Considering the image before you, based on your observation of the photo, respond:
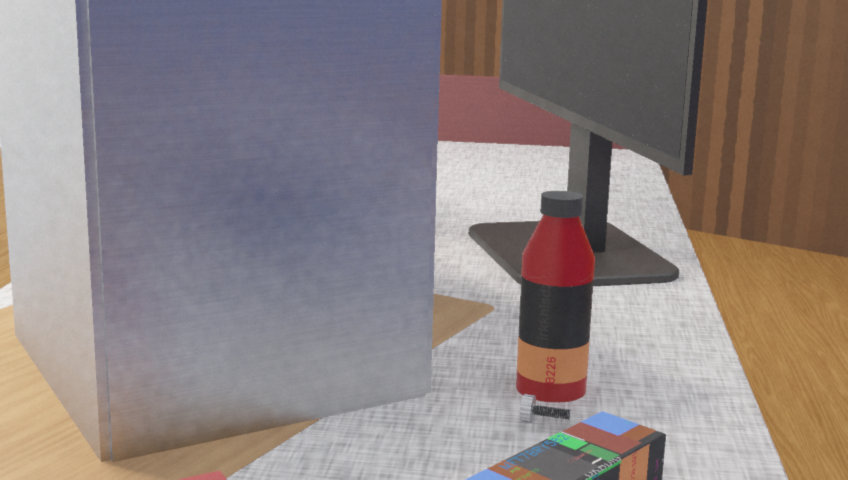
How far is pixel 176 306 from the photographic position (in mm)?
712

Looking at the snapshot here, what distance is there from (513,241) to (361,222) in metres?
0.466

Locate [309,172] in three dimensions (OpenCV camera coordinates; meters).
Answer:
(-0.074, -0.044, 0.737)

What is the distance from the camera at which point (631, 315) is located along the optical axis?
1.016m

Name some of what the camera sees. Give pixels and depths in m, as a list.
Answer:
- bottle (556,303): 0.804 m
- bolt (539,410): 0.783 m

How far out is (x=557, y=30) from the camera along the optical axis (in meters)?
1.192

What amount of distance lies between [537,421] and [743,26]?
143.78 inches

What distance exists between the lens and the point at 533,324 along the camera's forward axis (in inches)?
32.08

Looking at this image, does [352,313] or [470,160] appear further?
[470,160]

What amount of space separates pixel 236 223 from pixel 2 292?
1.369ft

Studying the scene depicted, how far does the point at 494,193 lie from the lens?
1474 mm

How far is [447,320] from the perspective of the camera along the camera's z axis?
99.0 centimetres

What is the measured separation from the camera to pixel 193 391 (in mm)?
733

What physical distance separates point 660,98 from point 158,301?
469 millimetres

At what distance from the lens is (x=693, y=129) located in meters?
0.912

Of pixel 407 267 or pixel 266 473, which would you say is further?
pixel 407 267

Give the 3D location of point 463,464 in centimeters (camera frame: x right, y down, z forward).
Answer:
(2.5, 14.3, 72.5)

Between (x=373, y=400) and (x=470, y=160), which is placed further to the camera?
(x=470, y=160)
